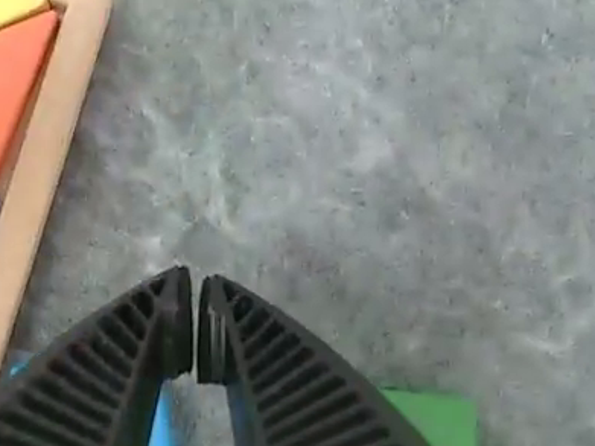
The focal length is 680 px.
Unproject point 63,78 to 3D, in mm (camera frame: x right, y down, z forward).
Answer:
(-59, -37, 169)

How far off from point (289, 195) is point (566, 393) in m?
0.10

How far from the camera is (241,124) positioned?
0.610 feet

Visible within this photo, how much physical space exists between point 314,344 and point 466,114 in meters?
0.12

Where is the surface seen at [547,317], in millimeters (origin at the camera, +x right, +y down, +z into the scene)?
(71, 27, 203)

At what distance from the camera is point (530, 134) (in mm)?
209

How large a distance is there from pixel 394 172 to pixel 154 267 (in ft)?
0.24

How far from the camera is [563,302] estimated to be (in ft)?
0.67

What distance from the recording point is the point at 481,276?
0.20m

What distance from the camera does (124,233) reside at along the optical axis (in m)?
0.17

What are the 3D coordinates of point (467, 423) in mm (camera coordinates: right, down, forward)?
(44, 52, 187)

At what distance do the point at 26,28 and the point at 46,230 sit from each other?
0.05m

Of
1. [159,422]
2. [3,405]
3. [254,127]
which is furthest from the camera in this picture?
[254,127]

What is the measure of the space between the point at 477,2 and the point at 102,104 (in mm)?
116

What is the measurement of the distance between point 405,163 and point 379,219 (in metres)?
0.02

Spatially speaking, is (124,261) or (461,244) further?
(461,244)

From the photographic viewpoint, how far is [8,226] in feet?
0.53

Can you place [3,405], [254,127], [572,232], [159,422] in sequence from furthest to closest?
1. [572,232]
2. [254,127]
3. [159,422]
4. [3,405]

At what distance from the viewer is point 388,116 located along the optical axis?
0.20 metres

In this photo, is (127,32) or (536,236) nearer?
(127,32)

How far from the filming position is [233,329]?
0.378ft

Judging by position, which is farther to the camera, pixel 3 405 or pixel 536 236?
pixel 536 236

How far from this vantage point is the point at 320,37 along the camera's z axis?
0.640 feet
